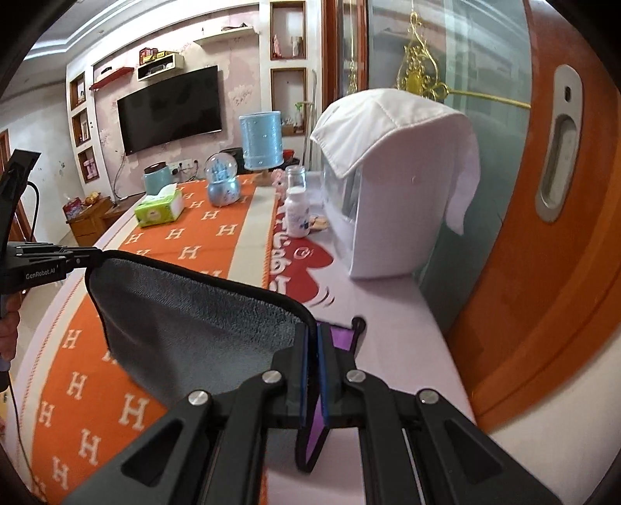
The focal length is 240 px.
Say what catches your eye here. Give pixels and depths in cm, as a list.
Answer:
- towel (186, 326): 17.1 cm

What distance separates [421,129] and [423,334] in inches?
10.83

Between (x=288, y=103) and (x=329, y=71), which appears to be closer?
(x=329, y=71)

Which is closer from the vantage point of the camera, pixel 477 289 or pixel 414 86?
pixel 477 289

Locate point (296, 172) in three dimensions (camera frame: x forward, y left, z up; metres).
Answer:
(0.551, 0.036, 0.232)

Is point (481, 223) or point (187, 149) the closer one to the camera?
point (481, 223)

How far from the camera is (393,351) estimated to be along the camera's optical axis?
0.964 ft

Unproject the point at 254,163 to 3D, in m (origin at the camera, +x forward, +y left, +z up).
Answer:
(0.693, 0.183, 0.330)

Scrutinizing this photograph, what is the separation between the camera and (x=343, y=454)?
19.2 centimetres

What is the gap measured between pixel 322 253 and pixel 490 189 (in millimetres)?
323

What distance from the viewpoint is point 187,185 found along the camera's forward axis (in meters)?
0.828

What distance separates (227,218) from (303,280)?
12.37 inches

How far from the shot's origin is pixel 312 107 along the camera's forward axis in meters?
1.632

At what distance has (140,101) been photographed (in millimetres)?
1349

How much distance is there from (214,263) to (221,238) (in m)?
0.092

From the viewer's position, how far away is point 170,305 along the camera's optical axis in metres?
0.174

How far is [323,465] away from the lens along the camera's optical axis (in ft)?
0.597

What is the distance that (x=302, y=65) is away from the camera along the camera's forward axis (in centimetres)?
139.7
